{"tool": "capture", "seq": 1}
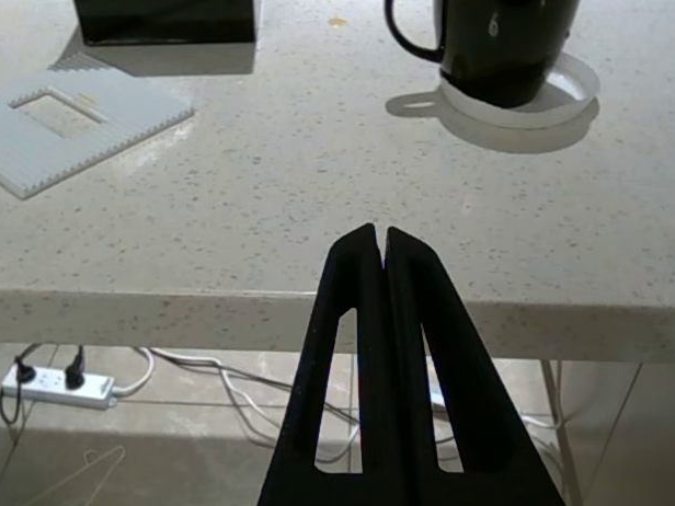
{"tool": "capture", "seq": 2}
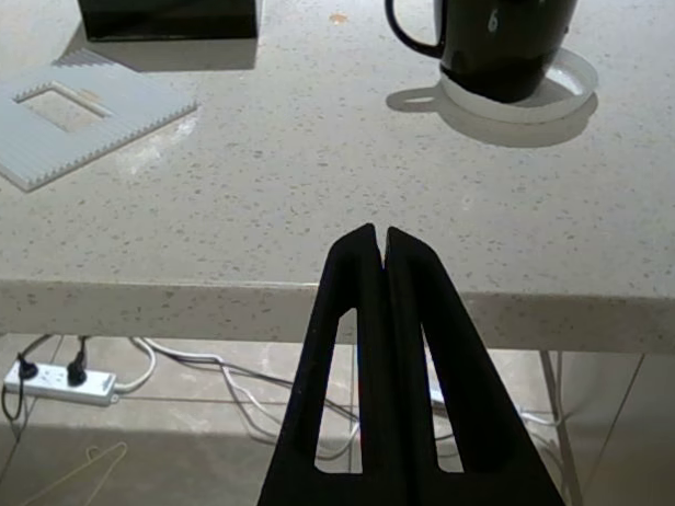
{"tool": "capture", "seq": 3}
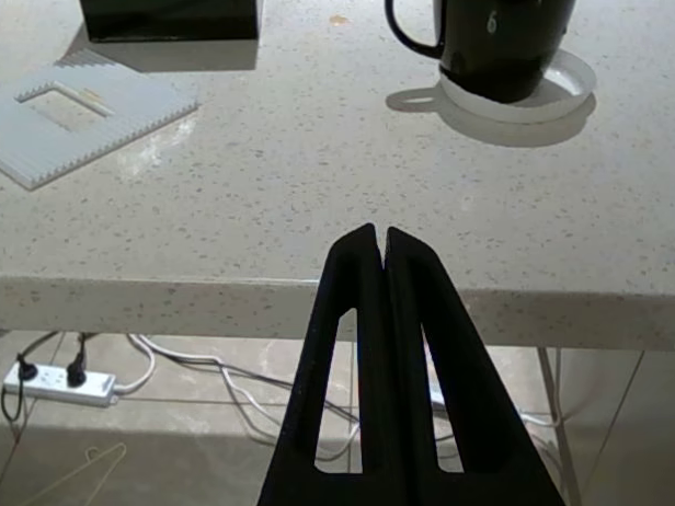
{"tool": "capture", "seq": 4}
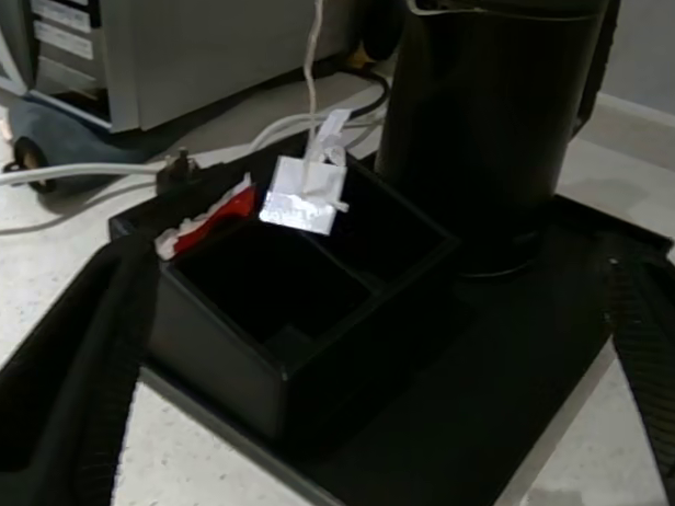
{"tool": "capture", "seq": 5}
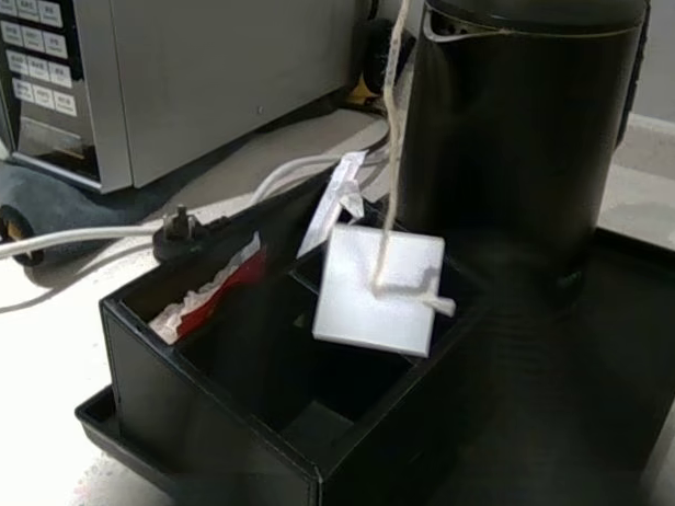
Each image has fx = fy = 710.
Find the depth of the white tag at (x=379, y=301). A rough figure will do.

I'd estimate 32cm.

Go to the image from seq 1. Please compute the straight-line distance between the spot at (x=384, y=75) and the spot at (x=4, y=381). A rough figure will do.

Estimated: 115cm.

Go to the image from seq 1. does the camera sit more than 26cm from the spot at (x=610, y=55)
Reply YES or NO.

YES

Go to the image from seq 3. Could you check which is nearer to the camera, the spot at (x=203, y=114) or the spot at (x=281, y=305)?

Should be the spot at (x=281, y=305).

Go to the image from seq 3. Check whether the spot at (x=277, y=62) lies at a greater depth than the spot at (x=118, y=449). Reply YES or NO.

NO

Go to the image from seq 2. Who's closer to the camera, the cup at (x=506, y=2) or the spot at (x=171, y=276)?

The nearer one is the spot at (x=171, y=276).

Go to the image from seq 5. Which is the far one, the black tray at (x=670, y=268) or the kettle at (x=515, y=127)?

the black tray

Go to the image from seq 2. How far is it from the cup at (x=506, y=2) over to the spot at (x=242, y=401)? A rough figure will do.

Close to 109cm.

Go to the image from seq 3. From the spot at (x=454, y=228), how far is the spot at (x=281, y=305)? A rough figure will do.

It's about 10cm.

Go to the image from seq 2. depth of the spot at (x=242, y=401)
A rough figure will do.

138cm.

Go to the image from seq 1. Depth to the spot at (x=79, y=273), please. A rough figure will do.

Maybe 35cm.

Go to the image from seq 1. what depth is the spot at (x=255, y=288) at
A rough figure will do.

About 34cm.

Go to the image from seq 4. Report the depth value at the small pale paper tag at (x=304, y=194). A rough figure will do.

About 41cm.

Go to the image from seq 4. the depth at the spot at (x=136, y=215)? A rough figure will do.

The spot at (x=136, y=215) sits about 36cm away.

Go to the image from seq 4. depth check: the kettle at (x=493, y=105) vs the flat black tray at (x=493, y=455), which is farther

I'd go with the kettle.

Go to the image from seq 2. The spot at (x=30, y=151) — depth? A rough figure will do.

The depth is 43cm.

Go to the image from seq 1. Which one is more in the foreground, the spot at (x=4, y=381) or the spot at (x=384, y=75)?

The spot at (x=384, y=75) is nearer.

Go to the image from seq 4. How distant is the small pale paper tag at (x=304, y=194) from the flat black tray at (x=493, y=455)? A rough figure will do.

Around 18cm, point to point.

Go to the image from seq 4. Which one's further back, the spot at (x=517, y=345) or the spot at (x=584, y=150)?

The spot at (x=584, y=150), it's more distant.

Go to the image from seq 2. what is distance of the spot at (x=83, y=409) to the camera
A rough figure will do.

Roughly 134cm.

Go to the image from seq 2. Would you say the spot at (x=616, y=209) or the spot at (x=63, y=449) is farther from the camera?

The spot at (x=63, y=449).

